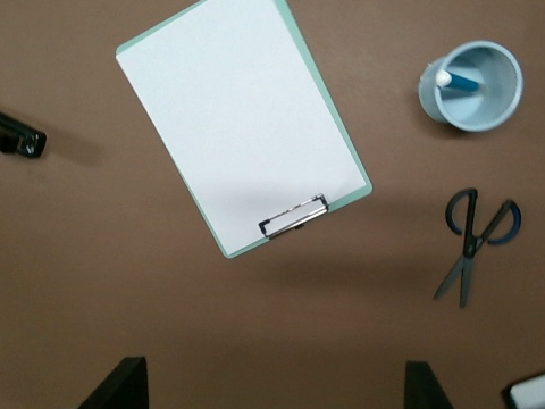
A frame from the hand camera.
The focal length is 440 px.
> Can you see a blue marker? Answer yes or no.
Yes
